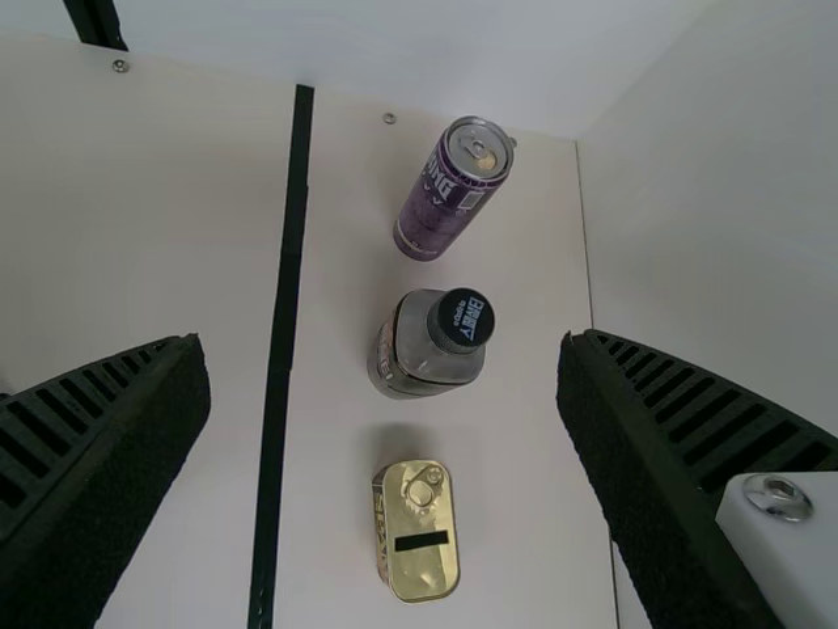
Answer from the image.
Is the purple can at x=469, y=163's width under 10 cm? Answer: yes
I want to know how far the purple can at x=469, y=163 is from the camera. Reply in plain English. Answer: Seen from the camera, the purple can at x=469, y=163 lies at a depth of 36.9 cm.
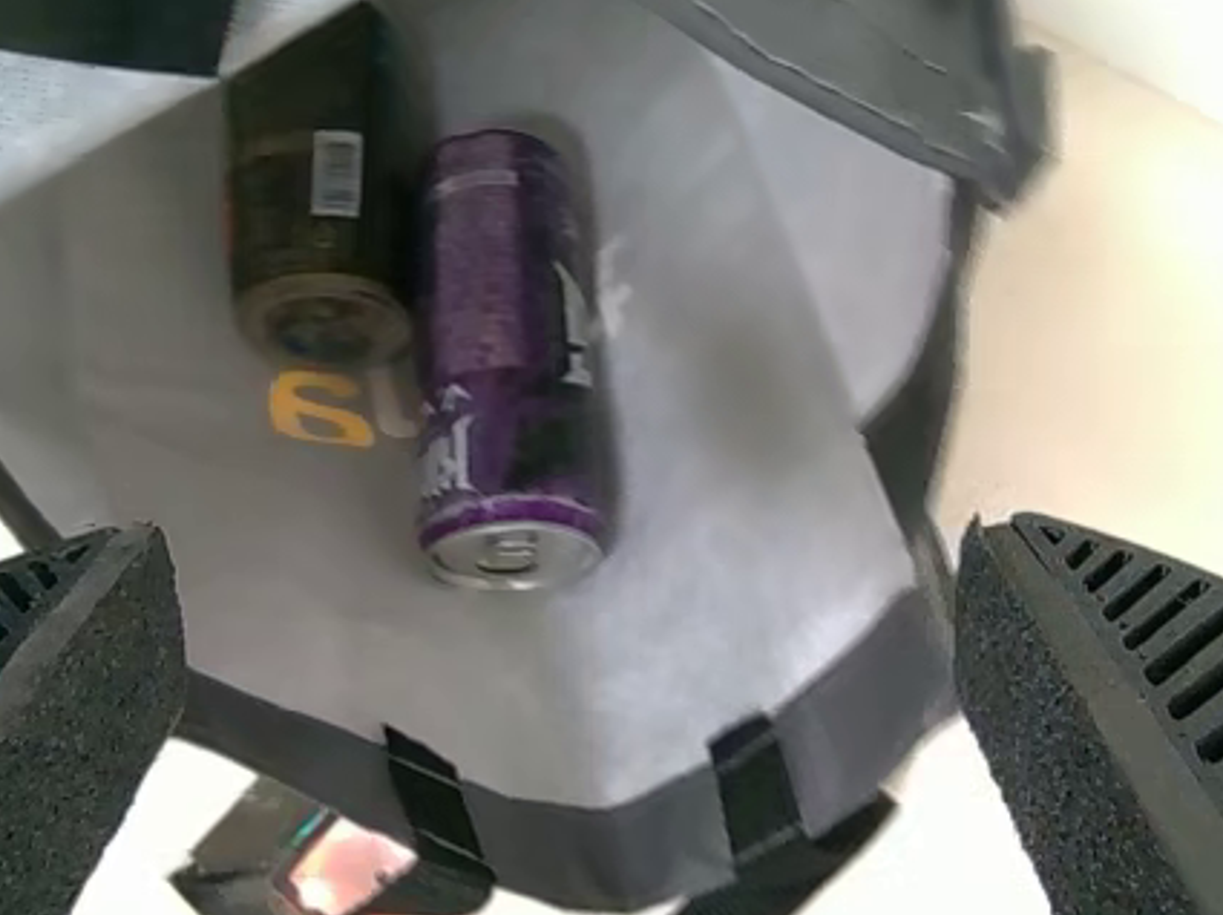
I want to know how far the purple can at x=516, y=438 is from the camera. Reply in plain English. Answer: Seen from the camera, the purple can at x=516, y=438 lies at a depth of 33.9 cm.
